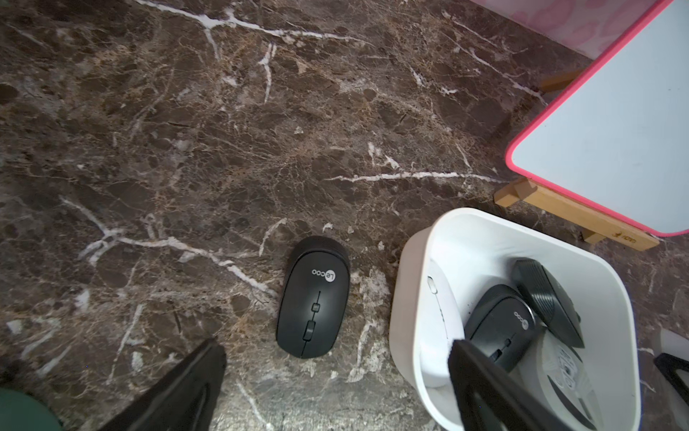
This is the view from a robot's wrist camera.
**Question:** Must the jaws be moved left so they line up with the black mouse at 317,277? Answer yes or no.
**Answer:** Yes.

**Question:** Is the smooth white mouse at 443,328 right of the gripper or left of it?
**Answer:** Right.

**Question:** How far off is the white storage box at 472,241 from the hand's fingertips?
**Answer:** 23.4 cm.

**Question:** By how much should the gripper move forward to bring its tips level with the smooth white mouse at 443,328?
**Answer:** 9.0 cm.

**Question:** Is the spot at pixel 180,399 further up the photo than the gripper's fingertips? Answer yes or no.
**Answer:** No.

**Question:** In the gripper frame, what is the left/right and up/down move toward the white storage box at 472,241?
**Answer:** 15.3 cm to the right and 5.9 cm down.

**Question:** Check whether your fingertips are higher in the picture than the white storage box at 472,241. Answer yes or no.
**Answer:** No.

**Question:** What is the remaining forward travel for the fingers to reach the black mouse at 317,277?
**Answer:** 9.6 cm.

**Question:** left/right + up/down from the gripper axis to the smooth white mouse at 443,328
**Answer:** 9.7 cm to the right and 9.7 cm down.

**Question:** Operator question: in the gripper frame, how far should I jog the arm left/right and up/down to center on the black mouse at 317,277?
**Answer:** 1.7 cm to the left and 4.7 cm down.

